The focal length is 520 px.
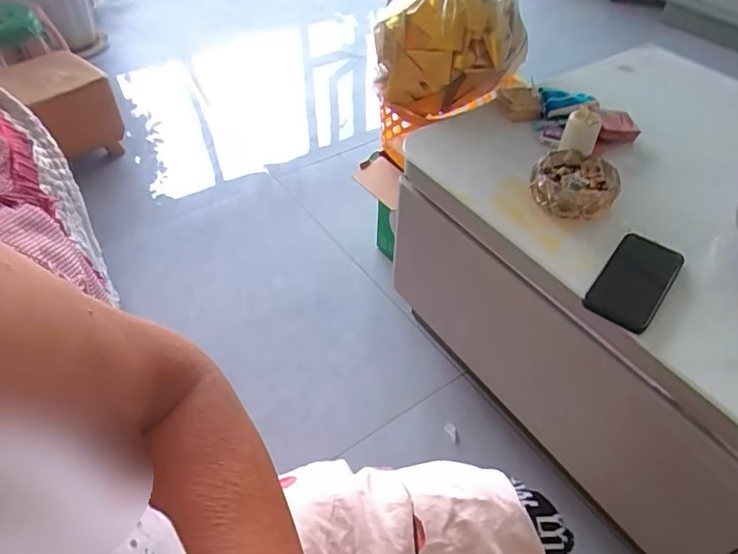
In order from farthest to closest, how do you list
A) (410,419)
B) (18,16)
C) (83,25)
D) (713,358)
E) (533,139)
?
1. (83,25)
2. (18,16)
3. (410,419)
4. (533,139)
5. (713,358)

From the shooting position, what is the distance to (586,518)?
0.909 metres

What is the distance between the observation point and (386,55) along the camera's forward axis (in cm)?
100.9

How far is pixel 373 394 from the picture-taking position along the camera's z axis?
106.5 cm

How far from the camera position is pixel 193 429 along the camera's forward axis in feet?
0.863

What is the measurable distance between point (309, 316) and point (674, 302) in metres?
0.821

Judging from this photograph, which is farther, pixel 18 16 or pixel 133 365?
pixel 18 16

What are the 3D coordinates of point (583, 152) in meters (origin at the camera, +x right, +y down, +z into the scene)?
(0.321, -0.187, 0.780)

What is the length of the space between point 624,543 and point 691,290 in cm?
49.0

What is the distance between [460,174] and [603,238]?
32.4 centimetres

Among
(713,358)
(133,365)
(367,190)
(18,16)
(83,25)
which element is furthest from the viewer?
(83,25)

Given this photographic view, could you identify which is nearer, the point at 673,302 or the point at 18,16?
the point at 673,302

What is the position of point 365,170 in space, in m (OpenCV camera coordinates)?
(-0.007, -0.236, 1.156)

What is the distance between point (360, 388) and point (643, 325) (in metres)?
0.609

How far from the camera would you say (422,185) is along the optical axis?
2.943ft

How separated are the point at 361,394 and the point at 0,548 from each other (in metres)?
0.946

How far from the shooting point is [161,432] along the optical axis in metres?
0.259

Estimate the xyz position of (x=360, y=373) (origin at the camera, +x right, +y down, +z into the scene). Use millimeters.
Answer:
(-18, 205, 1101)

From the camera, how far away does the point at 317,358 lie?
1.146 metres

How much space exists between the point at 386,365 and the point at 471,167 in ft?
1.443

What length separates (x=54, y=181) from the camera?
3.570ft

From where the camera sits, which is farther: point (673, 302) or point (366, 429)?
point (366, 429)

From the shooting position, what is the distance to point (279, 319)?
1.364 meters
